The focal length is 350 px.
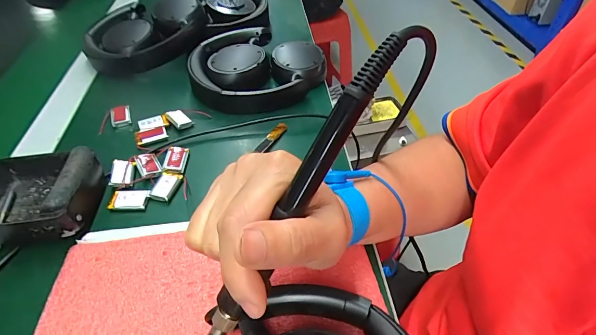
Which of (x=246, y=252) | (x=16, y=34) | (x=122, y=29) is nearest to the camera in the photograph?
(x=246, y=252)

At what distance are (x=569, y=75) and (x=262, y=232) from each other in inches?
8.06

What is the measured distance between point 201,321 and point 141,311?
0.04m

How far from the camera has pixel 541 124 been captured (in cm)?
22.2

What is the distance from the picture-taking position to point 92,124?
1.650ft

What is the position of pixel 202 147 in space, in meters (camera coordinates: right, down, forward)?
(-0.105, -0.022, 0.385)

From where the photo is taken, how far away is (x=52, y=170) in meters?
0.32

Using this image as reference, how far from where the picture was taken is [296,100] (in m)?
0.42

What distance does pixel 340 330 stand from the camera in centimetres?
22.8

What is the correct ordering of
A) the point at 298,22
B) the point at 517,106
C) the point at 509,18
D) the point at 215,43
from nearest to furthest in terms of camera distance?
the point at 517,106
the point at 215,43
the point at 298,22
the point at 509,18

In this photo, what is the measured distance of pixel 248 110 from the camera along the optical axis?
1.326 feet

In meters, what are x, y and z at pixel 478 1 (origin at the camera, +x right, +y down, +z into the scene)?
(1.090, -1.002, 2.125)

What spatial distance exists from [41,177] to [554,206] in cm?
40.4

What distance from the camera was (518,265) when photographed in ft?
0.70

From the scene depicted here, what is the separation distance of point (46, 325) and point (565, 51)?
371 millimetres

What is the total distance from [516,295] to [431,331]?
0.492 ft

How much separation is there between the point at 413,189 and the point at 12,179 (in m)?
0.36

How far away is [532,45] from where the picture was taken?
191.8cm

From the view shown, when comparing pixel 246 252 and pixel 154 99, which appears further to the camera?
pixel 154 99

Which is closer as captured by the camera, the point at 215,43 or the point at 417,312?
the point at 417,312

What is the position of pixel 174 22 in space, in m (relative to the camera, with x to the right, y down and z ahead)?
(-0.177, -0.207, 0.503)

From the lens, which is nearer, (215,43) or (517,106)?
(517,106)

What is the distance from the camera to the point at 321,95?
17.78 inches
